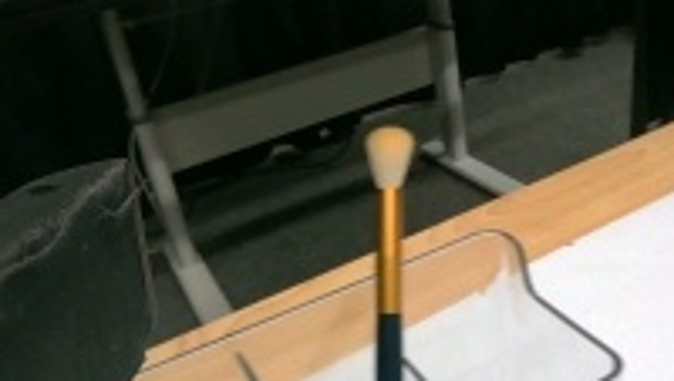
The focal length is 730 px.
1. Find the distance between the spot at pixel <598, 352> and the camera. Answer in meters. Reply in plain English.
From where the picture was taken, the spot at pixel <598, 352> is about 0.18 meters away.
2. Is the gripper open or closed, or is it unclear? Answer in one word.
Unclear
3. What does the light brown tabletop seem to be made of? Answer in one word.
Wood
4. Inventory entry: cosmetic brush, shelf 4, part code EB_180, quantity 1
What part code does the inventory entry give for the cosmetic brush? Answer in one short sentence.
The part code is EB_180.
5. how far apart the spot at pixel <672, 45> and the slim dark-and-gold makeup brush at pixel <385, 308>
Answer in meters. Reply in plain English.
In the real scene, the spot at pixel <672, 45> and the slim dark-and-gold makeup brush at pixel <385, 308> are separated by 1.47 meters, point to point.
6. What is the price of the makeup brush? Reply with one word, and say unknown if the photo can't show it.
Unknown
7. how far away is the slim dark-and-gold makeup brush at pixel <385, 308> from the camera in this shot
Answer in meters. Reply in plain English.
By my estimate, the slim dark-and-gold makeup brush at pixel <385, 308> is 0.20 meters from the camera.
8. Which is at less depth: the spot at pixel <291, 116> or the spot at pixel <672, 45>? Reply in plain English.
Comparing the spot at pixel <291, 116> and the spot at pixel <672, 45>, the smaller distance from the camera belongs to the spot at pixel <672, 45>.
